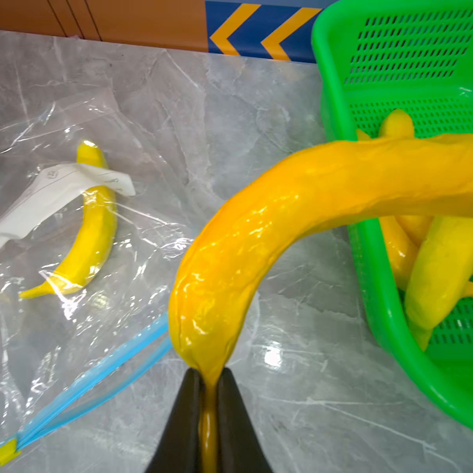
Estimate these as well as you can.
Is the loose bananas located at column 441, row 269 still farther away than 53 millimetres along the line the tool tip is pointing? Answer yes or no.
yes

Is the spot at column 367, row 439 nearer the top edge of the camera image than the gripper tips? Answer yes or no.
No.

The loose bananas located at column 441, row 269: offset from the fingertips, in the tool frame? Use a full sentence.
Measured from the fingertips in the end effector's frame, the loose bananas located at column 441, row 269 lies 175 millimetres right, 27 millimetres down and 107 millimetres forward.

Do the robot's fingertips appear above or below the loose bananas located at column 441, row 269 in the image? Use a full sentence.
The robot's fingertips appear below the loose bananas located at column 441, row 269 in the image.

